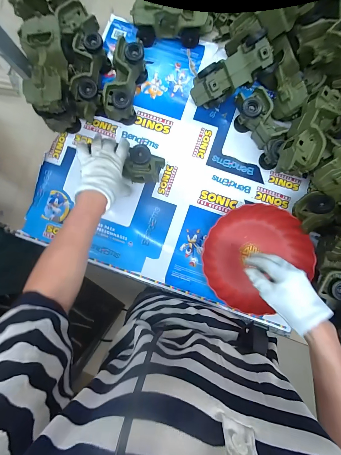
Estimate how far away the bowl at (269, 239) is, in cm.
52.9
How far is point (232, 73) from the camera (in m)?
0.478
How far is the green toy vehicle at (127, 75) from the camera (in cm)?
54.2
